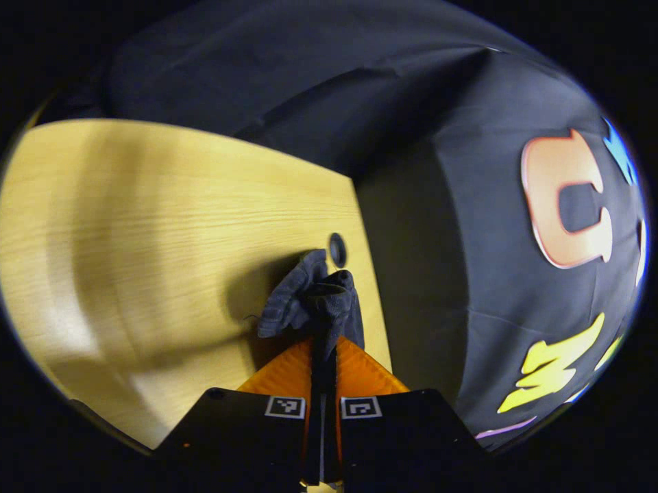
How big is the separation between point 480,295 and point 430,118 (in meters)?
0.369

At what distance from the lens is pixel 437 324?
356 mm

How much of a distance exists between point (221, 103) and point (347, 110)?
267 mm

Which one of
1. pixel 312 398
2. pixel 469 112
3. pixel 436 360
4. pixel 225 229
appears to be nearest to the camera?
pixel 312 398

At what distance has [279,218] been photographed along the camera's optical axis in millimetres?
214

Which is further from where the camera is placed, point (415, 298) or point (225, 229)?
point (415, 298)

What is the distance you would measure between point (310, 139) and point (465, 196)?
341 millimetres

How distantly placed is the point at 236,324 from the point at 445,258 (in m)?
0.330

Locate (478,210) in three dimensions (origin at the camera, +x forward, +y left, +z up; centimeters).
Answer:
(29.7, -24.5, 6.8)

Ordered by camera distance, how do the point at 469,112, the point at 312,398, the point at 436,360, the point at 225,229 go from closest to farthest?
1. the point at 312,398
2. the point at 225,229
3. the point at 469,112
4. the point at 436,360

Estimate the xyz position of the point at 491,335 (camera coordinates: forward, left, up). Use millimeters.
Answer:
(299, -309, -190)

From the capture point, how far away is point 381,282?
42.5 centimetres

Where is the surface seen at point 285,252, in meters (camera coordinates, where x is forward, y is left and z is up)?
(0.213, 0.043, -0.006)

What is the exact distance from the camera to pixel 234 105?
33.7 cm

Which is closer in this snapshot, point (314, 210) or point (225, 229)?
point (225, 229)

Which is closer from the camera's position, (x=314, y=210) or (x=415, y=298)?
(x=314, y=210)

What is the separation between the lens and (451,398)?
333 millimetres

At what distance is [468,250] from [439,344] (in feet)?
0.721

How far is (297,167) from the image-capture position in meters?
0.260

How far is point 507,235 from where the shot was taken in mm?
279

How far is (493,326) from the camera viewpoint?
29.7 cm

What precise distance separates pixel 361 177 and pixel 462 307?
1.106 ft

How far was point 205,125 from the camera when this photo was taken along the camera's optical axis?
1.193 feet
